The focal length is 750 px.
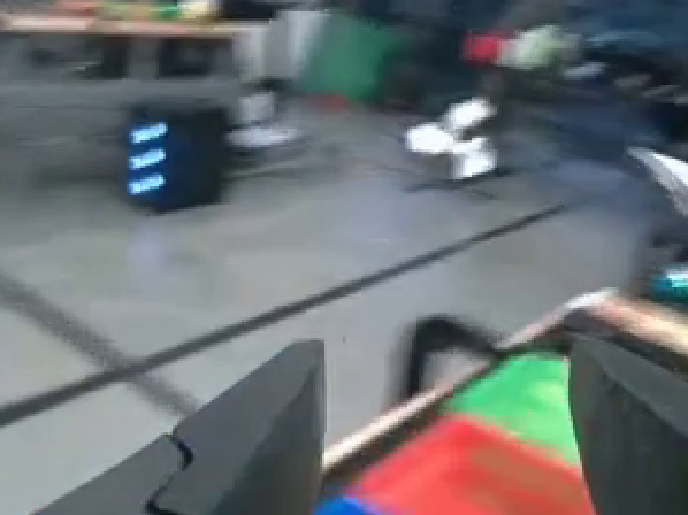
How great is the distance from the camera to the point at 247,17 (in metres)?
3.759

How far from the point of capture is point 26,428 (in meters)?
1.929

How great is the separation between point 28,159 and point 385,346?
2575 mm

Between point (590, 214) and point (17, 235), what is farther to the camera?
point (590, 214)

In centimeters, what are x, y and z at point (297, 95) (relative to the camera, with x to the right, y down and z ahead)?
(-32.2, -116.1, 534.5)

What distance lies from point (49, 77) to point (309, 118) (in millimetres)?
2133

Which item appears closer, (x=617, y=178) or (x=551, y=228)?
(x=551, y=228)

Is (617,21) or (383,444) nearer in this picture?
(383,444)

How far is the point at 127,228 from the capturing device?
336.2 cm

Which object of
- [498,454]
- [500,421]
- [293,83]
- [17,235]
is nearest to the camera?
[498,454]

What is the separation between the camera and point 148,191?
358.1cm

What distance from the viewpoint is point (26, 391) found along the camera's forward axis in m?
2.082

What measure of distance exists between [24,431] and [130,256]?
1.246 metres

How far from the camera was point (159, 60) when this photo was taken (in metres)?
3.649

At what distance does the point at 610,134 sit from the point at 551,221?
0.832 m

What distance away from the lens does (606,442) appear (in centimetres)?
9.1

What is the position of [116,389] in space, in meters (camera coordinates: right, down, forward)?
(-0.640, 0.373, 2.145)

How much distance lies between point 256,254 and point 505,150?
6.765ft

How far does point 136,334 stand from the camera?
8.052ft

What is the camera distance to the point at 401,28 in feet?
16.334

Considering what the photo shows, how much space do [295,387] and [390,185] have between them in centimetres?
442.8

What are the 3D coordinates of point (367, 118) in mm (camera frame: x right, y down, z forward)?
(168, -980, 5237)

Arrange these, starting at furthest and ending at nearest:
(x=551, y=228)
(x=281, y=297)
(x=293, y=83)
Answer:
(x=293, y=83)
(x=551, y=228)
(x=281, y=297)
